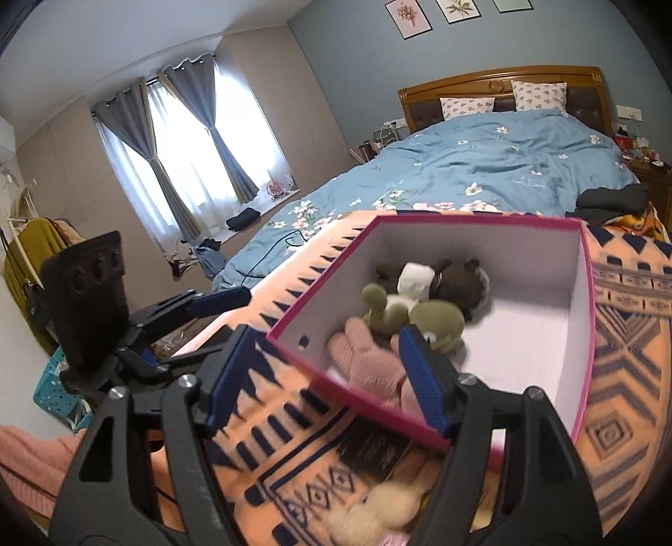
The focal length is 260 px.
Is the surface at (383, 138) nearer the camera than the surface at (130, 212), or is it the reverse?
The surface at (130, 212).
Is the surface at (522, 342) nearer the camera than the surface at (170, 326), or is it the reverse?
The surface at (170, 326).
Is the surface at (330, 83) nearer the camera than the surface at (480, 282), or is it the reverse?
The surface at (480, 282).
Depth of the surface at (479, 249) from the viewer?
28.6 centimetres.
